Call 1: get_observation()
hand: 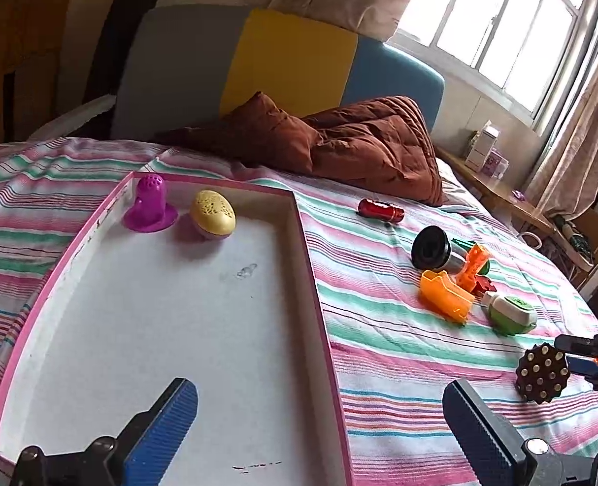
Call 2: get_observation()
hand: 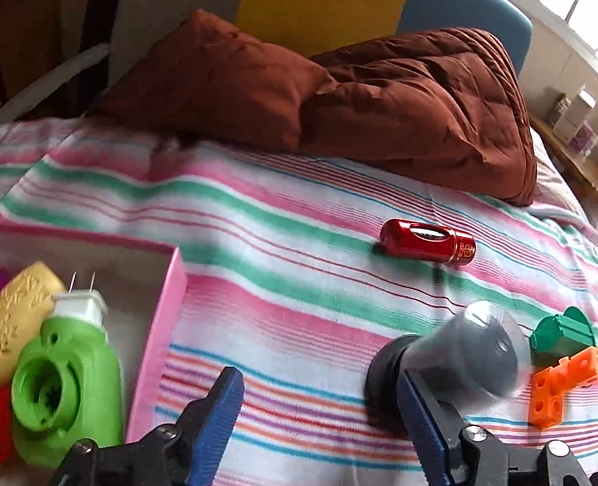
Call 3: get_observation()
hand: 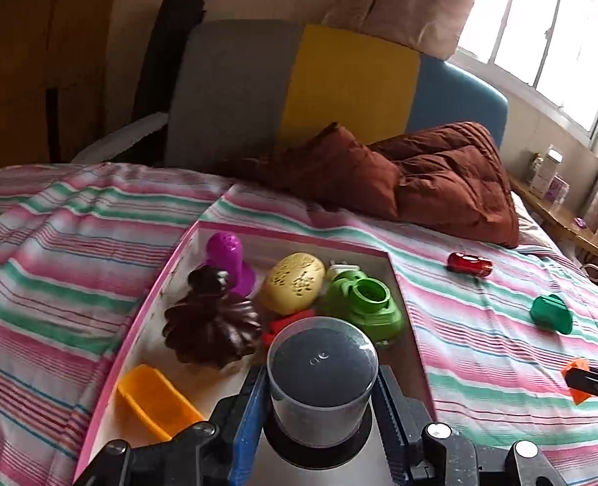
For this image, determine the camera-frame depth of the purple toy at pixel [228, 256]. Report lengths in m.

About 0.230 meters

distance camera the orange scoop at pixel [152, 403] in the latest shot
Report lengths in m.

About 0.133 meters

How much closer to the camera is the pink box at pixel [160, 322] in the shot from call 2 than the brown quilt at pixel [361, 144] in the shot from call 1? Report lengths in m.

0.388 meters

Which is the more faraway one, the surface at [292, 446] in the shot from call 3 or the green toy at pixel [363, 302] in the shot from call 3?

The green toy at pixel [363, 302] in the shot from call 3

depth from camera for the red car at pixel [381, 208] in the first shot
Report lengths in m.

About 0.419 meters

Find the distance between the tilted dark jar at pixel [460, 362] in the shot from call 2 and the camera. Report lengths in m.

About 0.086 meters

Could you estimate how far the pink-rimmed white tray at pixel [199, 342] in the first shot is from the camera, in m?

About 0.183 meters

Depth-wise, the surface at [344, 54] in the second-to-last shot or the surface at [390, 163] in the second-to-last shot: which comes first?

The surface at [390, 163] in the second-to-last shot

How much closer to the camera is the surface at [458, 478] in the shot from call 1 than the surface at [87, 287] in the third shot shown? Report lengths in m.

0.089 meters

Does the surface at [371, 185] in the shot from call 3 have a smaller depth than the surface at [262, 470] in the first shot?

No

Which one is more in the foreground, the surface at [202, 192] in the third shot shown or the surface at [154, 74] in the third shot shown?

The surface at [202, 192] in the third shot shown

